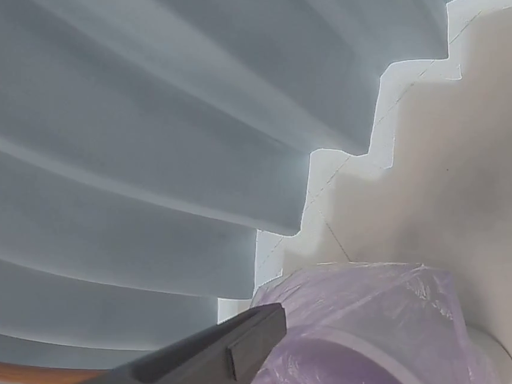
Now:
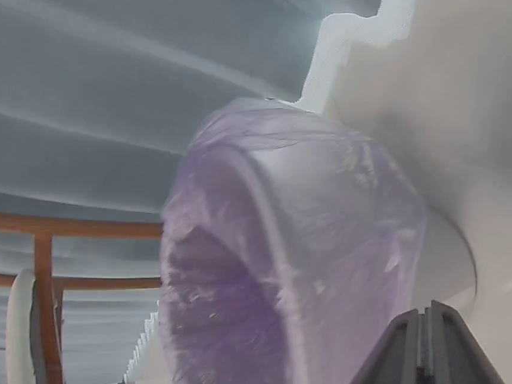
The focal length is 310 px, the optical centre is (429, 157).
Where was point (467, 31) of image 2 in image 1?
[452, 164]
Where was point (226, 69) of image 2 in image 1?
[231, 215]
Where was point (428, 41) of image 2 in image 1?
[417, 174]
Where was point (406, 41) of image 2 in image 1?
[396, 174]
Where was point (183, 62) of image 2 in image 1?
[187, 210]
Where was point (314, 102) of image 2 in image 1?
[311, 233]
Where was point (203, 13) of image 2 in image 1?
[206, 163]
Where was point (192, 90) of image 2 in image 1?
[189, 230]
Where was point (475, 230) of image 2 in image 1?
[491, 337]
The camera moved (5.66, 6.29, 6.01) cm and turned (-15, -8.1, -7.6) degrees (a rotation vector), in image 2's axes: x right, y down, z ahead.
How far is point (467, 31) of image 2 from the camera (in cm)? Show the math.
Match in image 1: (452, 164)
Lens distortion: too large to triangulate
Depth ~ 38.9 cm
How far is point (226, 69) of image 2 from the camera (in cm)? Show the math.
Match in image 1: (231, 215)
Lens distortion: too large to triangulate
Depth ~ 38.7 cm
